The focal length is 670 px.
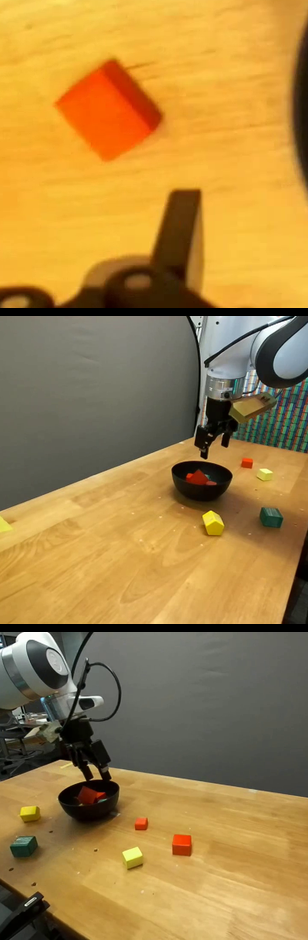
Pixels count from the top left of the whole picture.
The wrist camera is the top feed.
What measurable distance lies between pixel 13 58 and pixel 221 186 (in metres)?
0.104

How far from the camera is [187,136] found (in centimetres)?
29.2

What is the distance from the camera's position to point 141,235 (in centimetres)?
33.0

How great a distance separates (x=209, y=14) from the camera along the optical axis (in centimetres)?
26.0

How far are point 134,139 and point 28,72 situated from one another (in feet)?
0.187

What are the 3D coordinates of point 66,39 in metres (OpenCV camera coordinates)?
(-0.035, -0.047, 0.288)

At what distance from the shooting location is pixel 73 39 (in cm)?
28.6

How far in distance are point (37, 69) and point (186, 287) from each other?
202 mm

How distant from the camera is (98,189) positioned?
324 millimetres

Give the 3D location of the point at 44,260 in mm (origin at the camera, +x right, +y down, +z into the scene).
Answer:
(-55, 55, 360)

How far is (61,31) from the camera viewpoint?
11.28 inches

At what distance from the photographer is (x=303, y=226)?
0.296m

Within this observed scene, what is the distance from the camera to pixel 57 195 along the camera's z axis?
0.334 metres

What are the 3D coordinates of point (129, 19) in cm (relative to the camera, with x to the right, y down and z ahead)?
(-0.9, -5.3, 27.3)

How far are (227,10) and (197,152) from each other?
67mm

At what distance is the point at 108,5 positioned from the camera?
27.3cm

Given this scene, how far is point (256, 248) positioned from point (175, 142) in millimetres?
64
